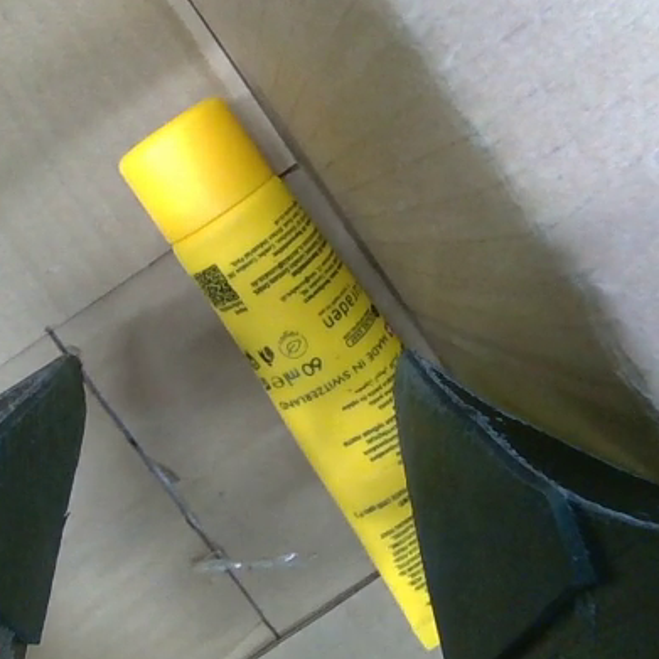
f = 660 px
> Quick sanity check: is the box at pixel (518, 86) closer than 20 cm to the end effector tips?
yes
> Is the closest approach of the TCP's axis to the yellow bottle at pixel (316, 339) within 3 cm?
yes
